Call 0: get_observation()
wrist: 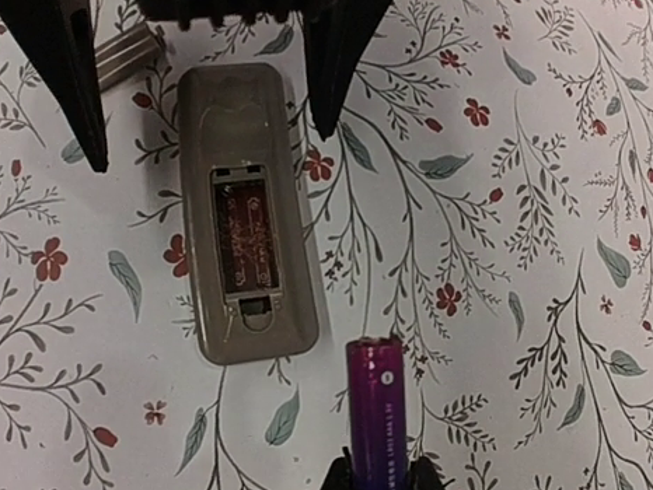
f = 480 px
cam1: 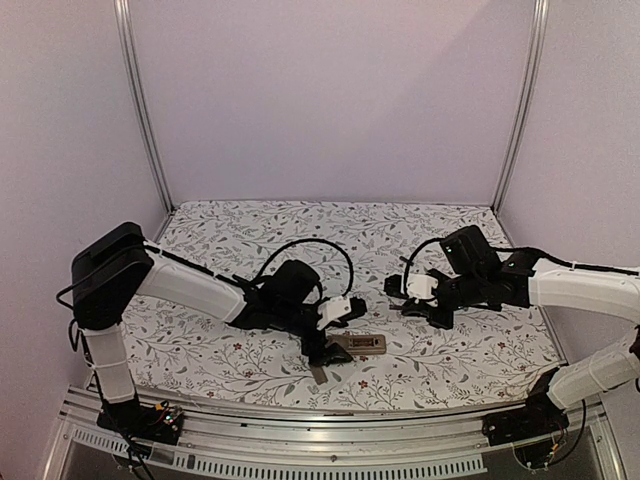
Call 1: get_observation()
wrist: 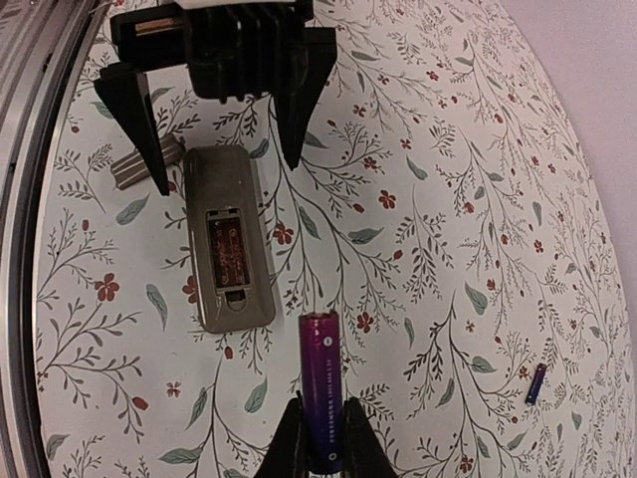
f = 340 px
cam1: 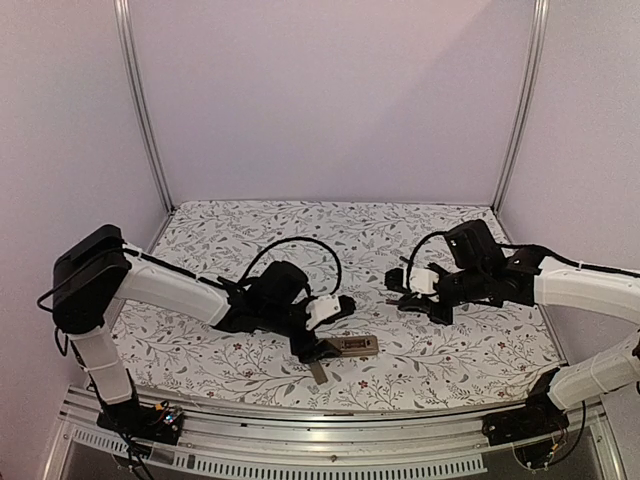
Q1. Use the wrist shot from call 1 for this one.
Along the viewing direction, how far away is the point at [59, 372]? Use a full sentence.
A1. The estimated depth of the point at [59, 372] from the camera is 16.8 cm.

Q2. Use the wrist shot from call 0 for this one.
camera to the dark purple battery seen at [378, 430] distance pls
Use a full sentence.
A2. From the lens, the dark purple battery seen at [378, 430] is about 7.8 cm away.

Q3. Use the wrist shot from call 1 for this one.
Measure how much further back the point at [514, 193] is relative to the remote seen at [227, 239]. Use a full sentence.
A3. The range offset of the point at [514, 193] beyond the remote seen at [227, 239] is 12.9 cm.

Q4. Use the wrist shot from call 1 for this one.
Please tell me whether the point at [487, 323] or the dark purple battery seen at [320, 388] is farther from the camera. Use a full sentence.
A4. Seen from the camera, of the point at [487, 323] and the dark purple battery seen at [320, 388] the further one is the point at [487, 323].

